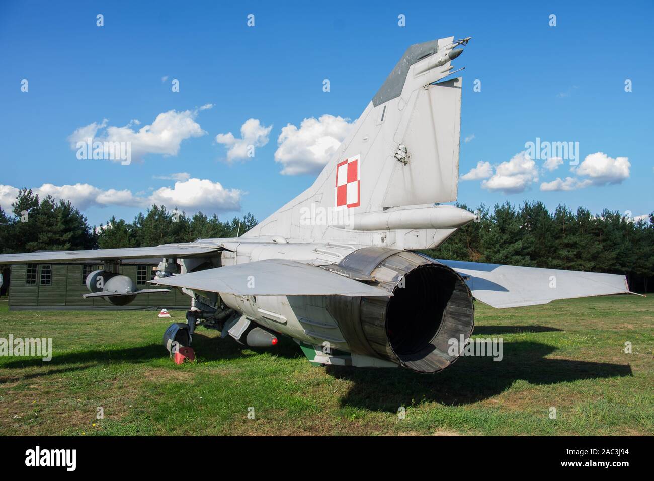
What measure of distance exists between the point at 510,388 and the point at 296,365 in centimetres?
394

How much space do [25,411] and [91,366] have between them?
9.01 ft

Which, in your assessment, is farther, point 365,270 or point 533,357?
point 533,357

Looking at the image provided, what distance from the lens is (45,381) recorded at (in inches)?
299

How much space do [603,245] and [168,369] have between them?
148ft

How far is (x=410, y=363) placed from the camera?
16.1 feet

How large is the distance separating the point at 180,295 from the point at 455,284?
909 inches

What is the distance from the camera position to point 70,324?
1622 cm

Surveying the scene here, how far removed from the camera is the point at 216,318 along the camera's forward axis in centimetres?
962

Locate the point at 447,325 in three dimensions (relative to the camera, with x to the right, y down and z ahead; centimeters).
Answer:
(148, 105, 526)

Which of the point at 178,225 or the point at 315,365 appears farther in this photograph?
the point at 178,225

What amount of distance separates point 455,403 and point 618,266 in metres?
44.3

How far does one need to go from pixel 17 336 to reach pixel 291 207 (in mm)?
10210

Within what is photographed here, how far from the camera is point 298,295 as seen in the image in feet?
12.5

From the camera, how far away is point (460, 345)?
5.06 meters

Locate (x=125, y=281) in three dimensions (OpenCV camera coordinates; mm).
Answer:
(-4153, 835, 8812)

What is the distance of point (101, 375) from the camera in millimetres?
7961

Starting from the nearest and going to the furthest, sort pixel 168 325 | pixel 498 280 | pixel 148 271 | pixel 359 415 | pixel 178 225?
pixel 359 415 → pixel 498 280 → pixel 168 325 → pixel 148 271 → pixel 178 225

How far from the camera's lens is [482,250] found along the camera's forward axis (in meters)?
37.9

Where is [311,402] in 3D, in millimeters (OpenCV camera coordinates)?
(-220, 2321, 6117)

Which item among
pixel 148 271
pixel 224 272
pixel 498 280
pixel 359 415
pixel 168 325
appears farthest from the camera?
pixel 148 271

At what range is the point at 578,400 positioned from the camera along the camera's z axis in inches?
247

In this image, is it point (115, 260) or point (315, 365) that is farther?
point (115, 260)
